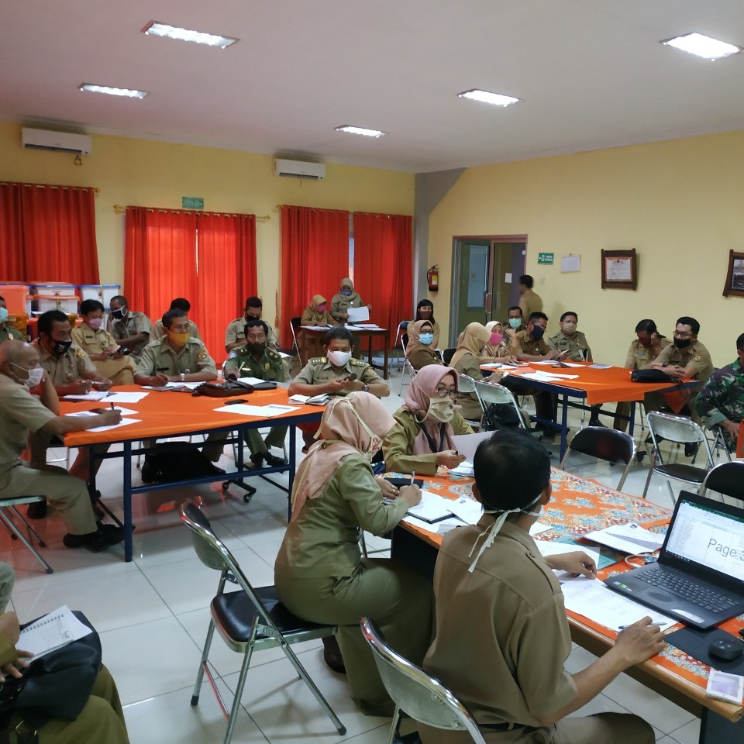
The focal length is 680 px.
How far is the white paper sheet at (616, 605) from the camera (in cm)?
184.6
